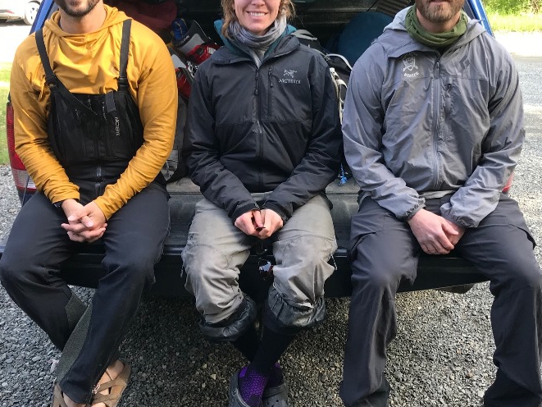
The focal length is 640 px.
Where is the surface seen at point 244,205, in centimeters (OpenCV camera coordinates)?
(-10, 1, 249)

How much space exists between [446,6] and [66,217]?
5.62ft

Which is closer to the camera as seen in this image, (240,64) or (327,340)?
(240,64)

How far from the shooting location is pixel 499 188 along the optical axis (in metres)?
2.49

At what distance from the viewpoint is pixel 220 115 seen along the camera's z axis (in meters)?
2.65

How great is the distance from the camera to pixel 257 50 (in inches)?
104

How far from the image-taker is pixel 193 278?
7.81 feet

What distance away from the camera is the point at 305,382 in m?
2.94

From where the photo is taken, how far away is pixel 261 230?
243 centimetres

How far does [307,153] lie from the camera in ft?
8.89

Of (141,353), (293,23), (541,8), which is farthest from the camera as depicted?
(541,8)

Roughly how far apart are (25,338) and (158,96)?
4.93ft

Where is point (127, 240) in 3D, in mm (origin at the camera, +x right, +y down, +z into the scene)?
(-547, 138, 2436)

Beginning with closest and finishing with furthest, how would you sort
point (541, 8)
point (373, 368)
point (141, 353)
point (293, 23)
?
point (373, 368)
point (141, 353)
point (293, 23)
point (541, 8)

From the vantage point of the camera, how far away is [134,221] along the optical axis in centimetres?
251

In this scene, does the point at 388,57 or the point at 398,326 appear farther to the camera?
the point at 398,326

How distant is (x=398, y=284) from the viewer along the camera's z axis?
2351mm

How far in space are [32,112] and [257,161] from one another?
37.7 inches

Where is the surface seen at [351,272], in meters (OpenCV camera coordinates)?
(0.30, 0.26, 2.44)

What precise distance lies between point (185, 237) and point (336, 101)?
85cm

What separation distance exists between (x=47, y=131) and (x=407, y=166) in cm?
150

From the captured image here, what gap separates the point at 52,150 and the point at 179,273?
776 millimetres

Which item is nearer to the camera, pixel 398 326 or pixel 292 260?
pixel 292 260
